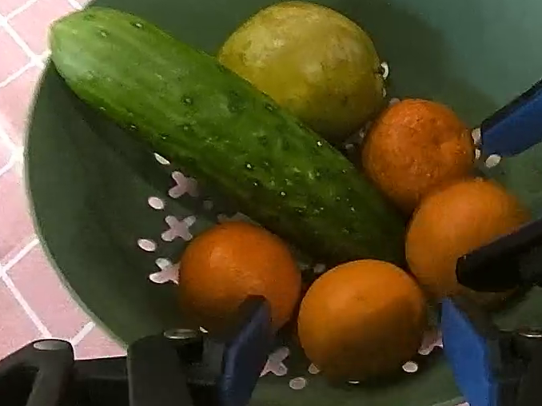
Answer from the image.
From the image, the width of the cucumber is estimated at 3 cm.
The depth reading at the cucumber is 17 cm.
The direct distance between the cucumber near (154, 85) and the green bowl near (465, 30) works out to 13 cm.
